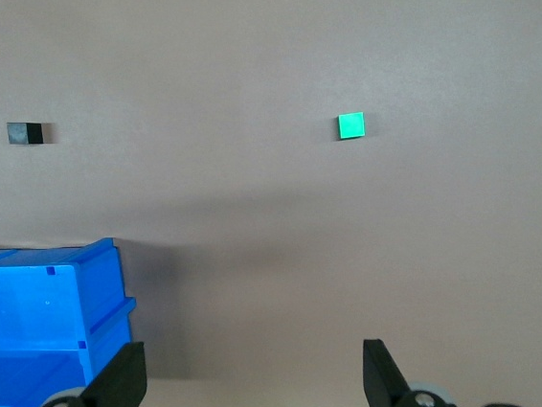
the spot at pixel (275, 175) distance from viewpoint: 24.1 inches
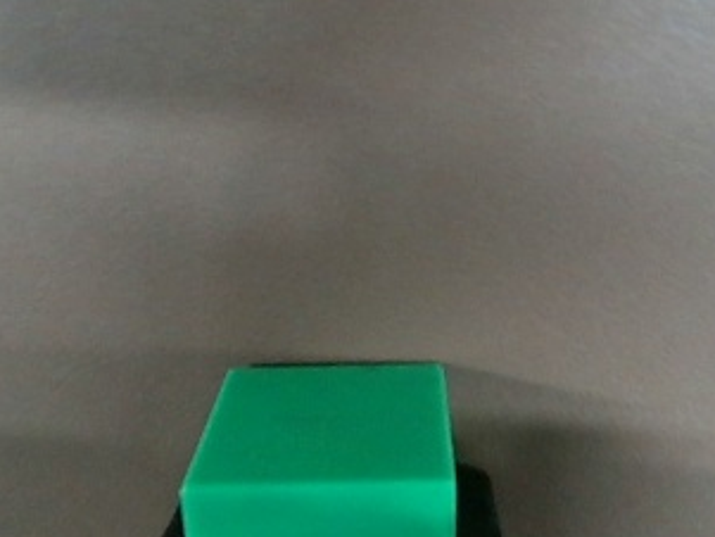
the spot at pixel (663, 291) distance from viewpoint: 5.5 inches
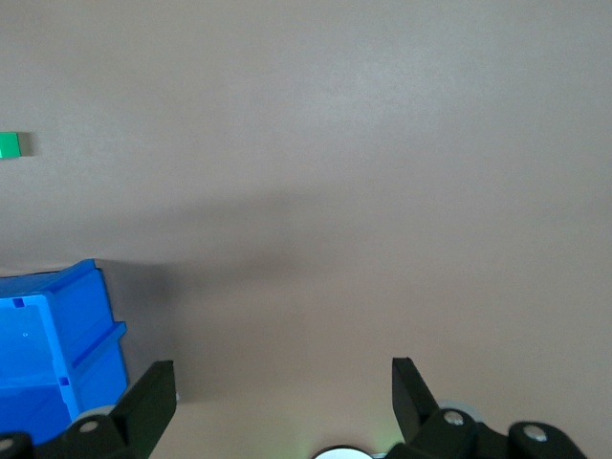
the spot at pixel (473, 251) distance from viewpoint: 22.8 inches
